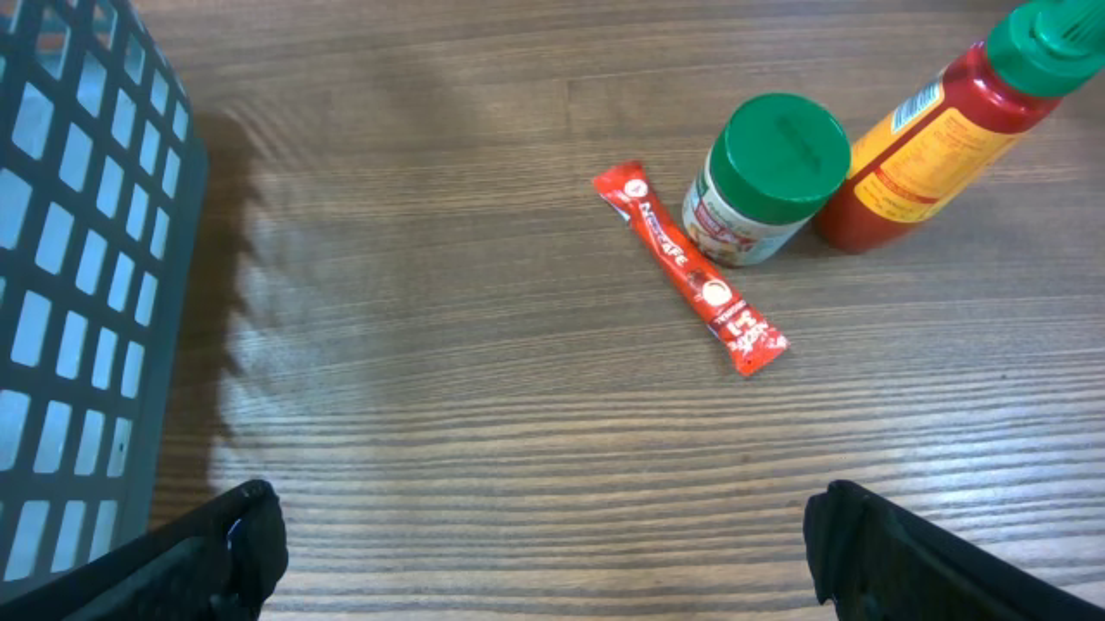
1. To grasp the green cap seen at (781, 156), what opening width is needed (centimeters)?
The real-world width of the green cap seen at (781, 156) is close to 6.3 cm.
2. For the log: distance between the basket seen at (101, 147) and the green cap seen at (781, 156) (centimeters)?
Taking depth into account, the basket seen at (101, 147) and the green cap seen at (781, 156) are 31.4 cm apart.
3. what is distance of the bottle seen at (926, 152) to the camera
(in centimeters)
The distance between the camera and the bottle seen at (926, 152) comes out to 27.8 cm.
